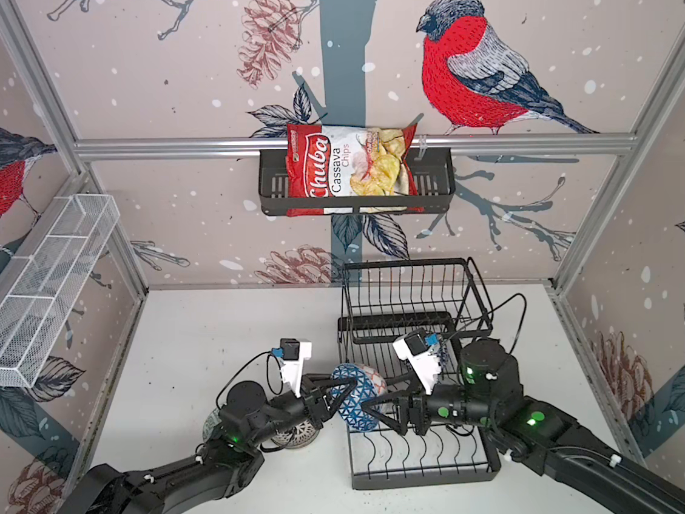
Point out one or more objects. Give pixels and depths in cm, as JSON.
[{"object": "black two-tier dish rack", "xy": [383, 456], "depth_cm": 91.5}]
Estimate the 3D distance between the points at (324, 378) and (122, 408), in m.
0.534
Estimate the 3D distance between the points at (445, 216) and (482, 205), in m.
0.092
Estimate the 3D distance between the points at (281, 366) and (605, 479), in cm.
45.2
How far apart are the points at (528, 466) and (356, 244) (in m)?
0.761
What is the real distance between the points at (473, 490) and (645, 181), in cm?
76.5
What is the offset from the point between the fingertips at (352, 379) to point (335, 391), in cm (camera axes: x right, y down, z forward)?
-2.9, 2.2, 0.6
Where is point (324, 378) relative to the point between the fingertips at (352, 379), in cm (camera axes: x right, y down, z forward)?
-4.9, -0.2, -0.5
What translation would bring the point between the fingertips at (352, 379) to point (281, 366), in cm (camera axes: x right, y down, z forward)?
-11.7, -2.8, -5.3
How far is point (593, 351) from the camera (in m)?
1.139
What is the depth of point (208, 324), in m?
1.155
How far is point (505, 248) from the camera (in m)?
1.200
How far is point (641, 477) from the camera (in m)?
0.480
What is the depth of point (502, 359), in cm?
56.9
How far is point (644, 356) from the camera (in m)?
0.955
